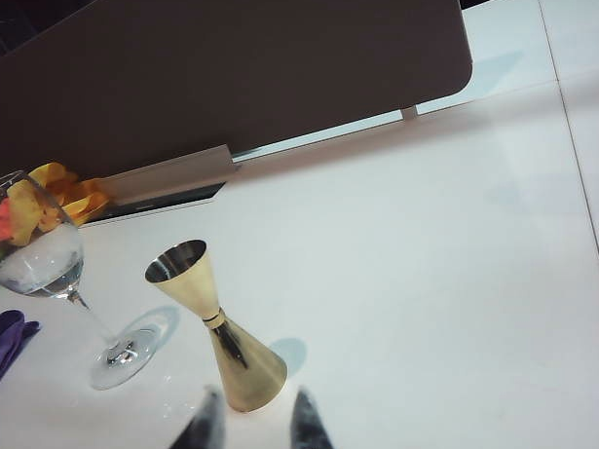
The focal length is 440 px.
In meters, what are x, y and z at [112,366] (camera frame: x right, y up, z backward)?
(-0.181, -0.137, -0.431)

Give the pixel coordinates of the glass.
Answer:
(43, 256)

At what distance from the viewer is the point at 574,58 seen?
66.4 cm

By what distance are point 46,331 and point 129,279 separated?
11.5cm

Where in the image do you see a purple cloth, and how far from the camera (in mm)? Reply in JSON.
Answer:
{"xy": [3, 345], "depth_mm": 543}

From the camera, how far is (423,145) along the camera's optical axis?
23.86 inches

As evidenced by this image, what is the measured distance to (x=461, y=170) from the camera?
509 mm

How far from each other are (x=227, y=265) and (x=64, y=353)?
0.202 meters

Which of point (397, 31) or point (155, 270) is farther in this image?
point (397, 31)

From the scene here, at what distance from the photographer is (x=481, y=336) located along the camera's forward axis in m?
0.305

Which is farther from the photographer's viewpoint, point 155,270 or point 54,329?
point 54,329

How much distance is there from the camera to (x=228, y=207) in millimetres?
684

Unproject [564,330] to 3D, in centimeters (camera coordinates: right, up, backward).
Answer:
(17.0, -6.8, -28.5)

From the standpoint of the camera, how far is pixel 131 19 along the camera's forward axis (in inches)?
28.68

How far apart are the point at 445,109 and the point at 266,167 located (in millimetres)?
307

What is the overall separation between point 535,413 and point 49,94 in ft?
3.153

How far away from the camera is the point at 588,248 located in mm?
336

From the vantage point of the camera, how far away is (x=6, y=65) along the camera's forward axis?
2.852 ft

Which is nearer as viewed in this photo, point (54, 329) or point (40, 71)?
point (54, 329)

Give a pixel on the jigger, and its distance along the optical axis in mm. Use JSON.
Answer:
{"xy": [219, 330], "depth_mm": 314}
